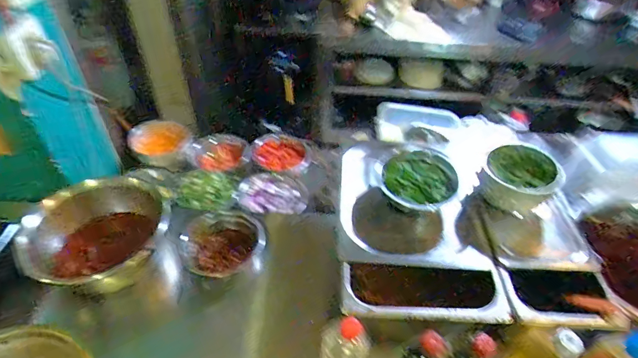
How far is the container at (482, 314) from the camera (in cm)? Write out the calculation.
Edge pixels: (340, 289), (506, 296)
Physical size ≈ 26.8 cm
Size in pixels = √((506 - 340)² + (296 - 289)²) = 166 px
Focal length ≈ 390 px
Distance from the camera = focal length × physical size / size in pixels = 390 × 26.8 / 166 = 63.0 cm
